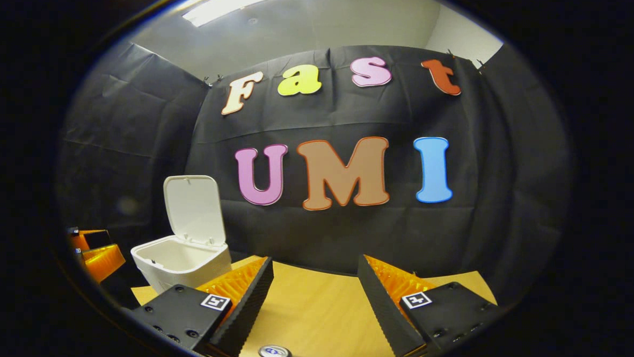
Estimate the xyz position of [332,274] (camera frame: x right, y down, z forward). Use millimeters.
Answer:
(71, 455, 645)

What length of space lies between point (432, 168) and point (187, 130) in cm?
156.7

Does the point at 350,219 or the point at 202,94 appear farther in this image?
the point at 202,94

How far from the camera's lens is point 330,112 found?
0.78 m

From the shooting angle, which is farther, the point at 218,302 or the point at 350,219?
the point at 350,219

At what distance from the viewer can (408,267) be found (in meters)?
0.57

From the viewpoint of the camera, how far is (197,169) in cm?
100.8

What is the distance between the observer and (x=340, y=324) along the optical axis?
313 millimetres

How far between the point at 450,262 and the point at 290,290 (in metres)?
0.67

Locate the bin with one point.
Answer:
[184,262]

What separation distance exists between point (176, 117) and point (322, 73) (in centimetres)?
108.5

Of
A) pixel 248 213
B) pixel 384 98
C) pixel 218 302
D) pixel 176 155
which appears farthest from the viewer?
pixel 176 155

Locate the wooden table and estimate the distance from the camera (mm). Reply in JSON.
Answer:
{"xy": [321, 318], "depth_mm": 345}

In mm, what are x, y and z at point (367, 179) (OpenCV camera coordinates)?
(203, 2, 684)

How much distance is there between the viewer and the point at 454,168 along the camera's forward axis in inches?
22.28

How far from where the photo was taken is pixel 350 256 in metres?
0.67

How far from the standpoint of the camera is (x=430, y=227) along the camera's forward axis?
57.1cm

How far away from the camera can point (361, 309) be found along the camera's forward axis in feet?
1.25

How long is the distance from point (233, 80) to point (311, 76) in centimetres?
70.6
